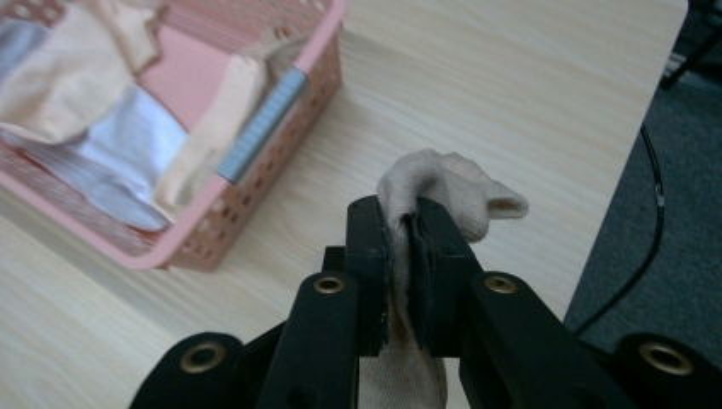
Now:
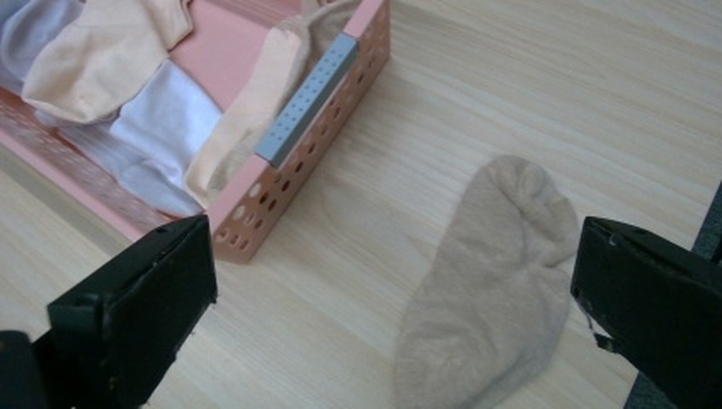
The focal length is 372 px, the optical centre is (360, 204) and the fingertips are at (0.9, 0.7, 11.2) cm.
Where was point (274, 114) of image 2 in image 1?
[234, 135]
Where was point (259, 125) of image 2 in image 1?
[222, 145]
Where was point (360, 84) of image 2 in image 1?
[314, 107]
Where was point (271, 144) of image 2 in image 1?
[230, 163]
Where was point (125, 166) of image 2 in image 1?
[93, 184]
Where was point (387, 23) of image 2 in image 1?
[336, 54]
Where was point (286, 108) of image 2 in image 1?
[244, 131]
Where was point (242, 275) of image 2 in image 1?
[207, 282]
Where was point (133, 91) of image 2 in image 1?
[100, 113]
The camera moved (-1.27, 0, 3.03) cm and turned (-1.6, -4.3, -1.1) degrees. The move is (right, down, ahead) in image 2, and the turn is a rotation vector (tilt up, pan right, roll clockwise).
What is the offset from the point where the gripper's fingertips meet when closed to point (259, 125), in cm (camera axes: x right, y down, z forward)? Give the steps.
In image 1: (222, 145)
Lens distortion: small
With the camera's turn undone = (222, 145) rotated by (1.6, 4.3, 1.1) degrees = (254, 134)
Disparity in y = 134 − 125 = 9 px, too small to triangulate
Estimated depth ≈ 26.8 cm
Right of the camera = (x − centre x) × depth ÷ focal length = (259 − 360) × 26.8 ÷ 372 = -7.3 cm
Down from the camera = (y − centre y) × depth ÷ focal length = (125 − 204) × 26.8 ÷ 372 = -5.7 cm
From the fingertips = (right, down, depth) − fingertips = (-7.3, -5.7, 26.8) − (0.9, 0.7, 11.2) = (-8.2, -6.4, 15.6) cm
Would the fingertips close on that exact spot? no
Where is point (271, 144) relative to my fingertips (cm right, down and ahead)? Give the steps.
In image 1: (230, 163)
Lens distortion: small
With the camera's turn undone = (230, 163) rotated by (1.6, 4.3, 1.1) degrees = (261, 151)
Disparity in x = 261 − 271 = -10 px
Pixels from centre = 261 − 360 = -99 px
Depth = (focal length × move right − pixels from centre × move ahead) ÷ disparity = (372 × (-1.27) − (-99) × 3.03) ÷ (-10) = (-472.44 − (-299.97)) ÷ (-10) = -172.47 ÷ (-10) = 17.2 cm
Right of the camera = (x − centre x) × depth ÷ focal length = (271 − 360) × 17.2 ÷ 372 = -4.1 cm
Down from the camera = (y − centre y) × depth ÷ focal length = (144 − 204) × 17.2 ÷ 372 = -2.8 cm
From the fingertips = (right, down, depth) − fingertips = (-4.1, -2.8, 17.2) − (0.9, 0.7, 11.2) = (-5.0, -3.5, 6.0) cm
Would the fingertips close on that exact spot? no
